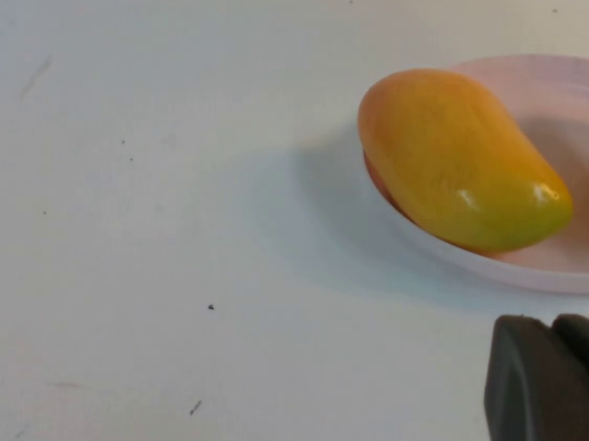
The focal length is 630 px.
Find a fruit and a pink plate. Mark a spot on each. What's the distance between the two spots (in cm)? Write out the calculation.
Fruit: at (454, 160), depth ~ 26.7 cm
Pink plate: at (554, 94), depth ~ 38.3 cm
Offset across the image ~ 10.2 cm
Depth offset = 38.3 - 26.7 = 11.6 cm
Distance = sqrt(offset across the image**2 + depth offset**2) = sqrt(10.2**2 + 11.6**2) = 15.4 cm
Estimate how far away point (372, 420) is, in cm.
24.1
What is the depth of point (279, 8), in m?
0.524
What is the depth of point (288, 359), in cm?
26.4
